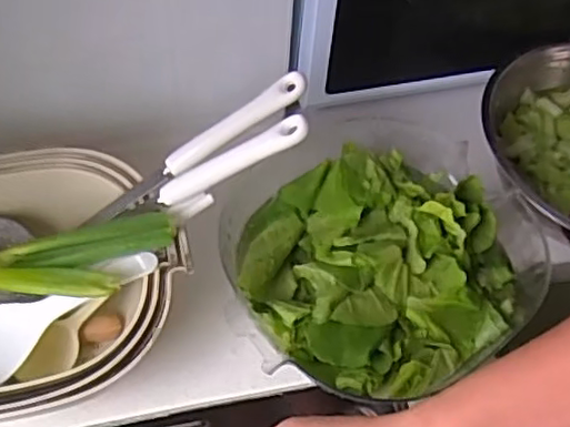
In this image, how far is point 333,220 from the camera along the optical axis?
1.914 feet

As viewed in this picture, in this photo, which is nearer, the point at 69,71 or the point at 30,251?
the point at 30,251

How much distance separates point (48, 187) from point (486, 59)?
44.3 cm

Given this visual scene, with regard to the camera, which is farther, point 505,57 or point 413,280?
point 505,57

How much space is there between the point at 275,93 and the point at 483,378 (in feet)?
0.85

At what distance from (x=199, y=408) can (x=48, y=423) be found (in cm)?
11.7

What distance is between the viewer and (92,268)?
1.684ft

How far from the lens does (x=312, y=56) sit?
65.8 cm

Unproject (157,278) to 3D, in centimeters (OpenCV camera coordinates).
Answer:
(-9.6, 4.9, 52.4)

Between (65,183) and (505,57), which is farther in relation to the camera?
(505,57)

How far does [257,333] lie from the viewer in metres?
0.52

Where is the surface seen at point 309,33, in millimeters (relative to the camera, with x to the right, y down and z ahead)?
(23, -168, 653)

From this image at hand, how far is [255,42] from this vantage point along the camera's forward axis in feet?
2.08

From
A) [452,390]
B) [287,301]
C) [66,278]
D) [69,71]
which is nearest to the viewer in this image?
[452,390]

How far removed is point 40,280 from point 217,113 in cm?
25.3

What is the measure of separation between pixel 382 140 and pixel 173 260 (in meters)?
0.22

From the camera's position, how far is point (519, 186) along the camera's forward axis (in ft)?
1.96

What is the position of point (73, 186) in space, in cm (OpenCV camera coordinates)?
(-17.8, -2.2, 58.4)

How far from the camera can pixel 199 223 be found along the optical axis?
0.55 m

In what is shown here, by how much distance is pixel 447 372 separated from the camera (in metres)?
0.52

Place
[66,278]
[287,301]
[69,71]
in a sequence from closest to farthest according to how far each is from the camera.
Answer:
1. [66,278]
2. [287,301]
3. [69,71]

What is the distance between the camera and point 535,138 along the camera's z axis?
0.70m

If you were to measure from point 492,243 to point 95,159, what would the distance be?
0.34 metres
